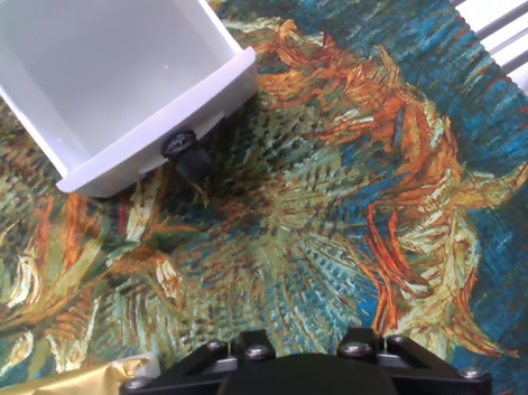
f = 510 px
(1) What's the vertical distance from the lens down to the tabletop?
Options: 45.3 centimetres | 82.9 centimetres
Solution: 45.3 centimetres
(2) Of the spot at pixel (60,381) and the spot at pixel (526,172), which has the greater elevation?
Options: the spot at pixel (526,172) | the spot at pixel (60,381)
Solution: the spot at pixel (60,381)
